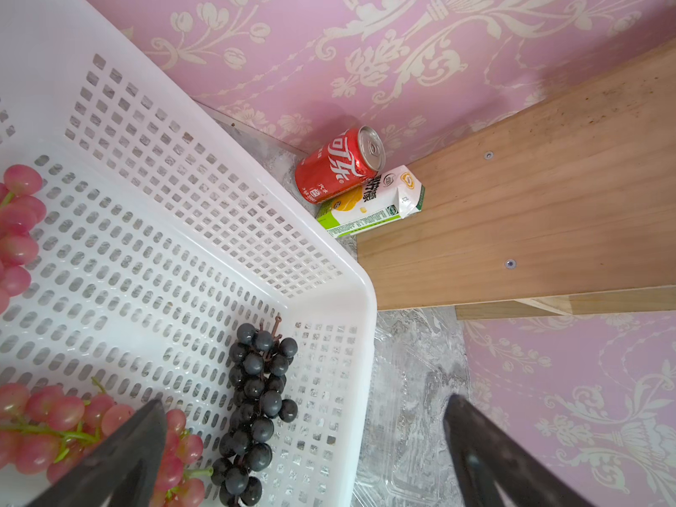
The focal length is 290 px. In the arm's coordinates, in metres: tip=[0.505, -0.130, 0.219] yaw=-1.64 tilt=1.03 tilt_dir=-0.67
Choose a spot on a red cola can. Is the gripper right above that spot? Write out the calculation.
Red cola can: pixel (338, 166)
Going straight down, the gripper lands at: (141, 375)
Offset right in the picture ~ 0.162 m
Offset up in the picture ~ 0.217 m
Picture right, in the arm's axes = (cos(yaw), sin(yaw)) = (cos(-1.64), sin(-1.64)) = (-0.069, -0.998)
Picture up, in the arm's axes = (-sin(yaw), cos(yaw)) = (0.998, -0.069)
Move = offset right * picture right + offset up * picture up = 0.162 * (-0.069, -0.998) + 0.217 * (0.998, -0.069) = (0.205, -0.177) m
New position = tip + move = (0.505, -0.130) + (0.205, -0.177) = (0.710, -0.307) m
Length of the move = sqrt(0.205**2 + (-0.177)**2) = 0.271 m
Lined up (within 0.02 m)? 0.271 >= 0.02, so no
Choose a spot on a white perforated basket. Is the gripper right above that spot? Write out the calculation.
White perforated basket: pixel (150, 197)
Going straight down, the gripper lands at: (141, 375)
Offset right in the picture ~ -0.018 m (measured parallel to the ground, though from here the point appears right of the landing spot)
Offset up in the picture ~ 0.139 m
Picture right, in the arm's axes = (cos(yaw), sin(yaw)) = (cos(-1.64), sin(-1.64)) = (-0.069, -0.998)
Picture up, in the arm's axes = (-sin(yaw), cos(yaw)) = (0.998, -0.069)
Move = offset right * picture right + offset up * picture up = -0.018 * (-0.069, -0.998) + 0.139 * (0.998, -0.069) = (0.140, 0.008) m
New position = tip + move = (0.505, -0.130) + (0.140, 0.008) = (0.645, -0.122) m
Length of the move = sqrt(0.140**2 + 0.008**2) = 0.140 m
Lined up (within 0.02 m)? 0.140 >= 0.02, so no
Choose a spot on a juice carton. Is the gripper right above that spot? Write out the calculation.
Juice carton: pixel (374, 203)
Going straight down, the gripper lands at: (141, 375)
Offset right in the picture ~ 0.210 m
Offset up in the picture ~ 0.179 m
Picture right, in the arm's axes = (cos(yaw), sin(yaw)) = (cos(-1.64), sin(-1.64)) = (-0.069, -0.998)
Picture up, in the arm's axes = (-sin(yaw), cos(yaw)) = (0.998, -0.069)
Move = offset right * picture right + offset up * picture up = 0.210 * (-0.069, -0.998) + 0.179 * (0.998, -0.069) = (0.164, -0.222) m
New position = tip + move = (0.505, -0.130) + (0.164, -0.222) = (0.669, -0.352) m
Length of the move = sqrt(0.164**2 + (-0.222)**2) = 0.276 m
Lined up (within 0.02 m)? 0.276 >= 0.02, so no
